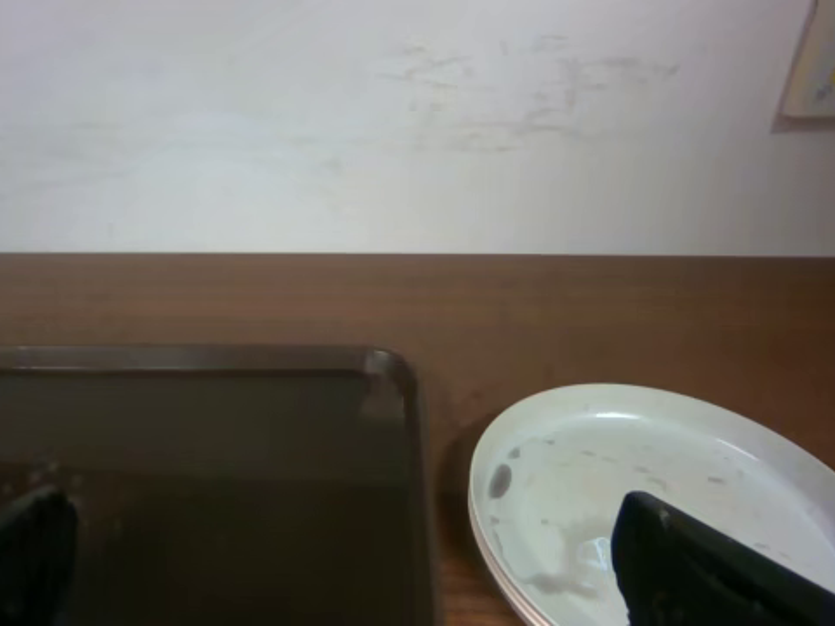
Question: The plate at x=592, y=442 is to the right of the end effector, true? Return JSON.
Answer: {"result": true}

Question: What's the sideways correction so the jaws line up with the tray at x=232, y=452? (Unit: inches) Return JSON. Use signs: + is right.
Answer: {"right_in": -2.8}

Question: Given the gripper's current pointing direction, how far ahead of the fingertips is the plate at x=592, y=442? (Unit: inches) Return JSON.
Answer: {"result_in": 7.8}

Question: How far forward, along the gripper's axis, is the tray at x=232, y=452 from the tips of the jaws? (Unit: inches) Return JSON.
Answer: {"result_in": 8.4}

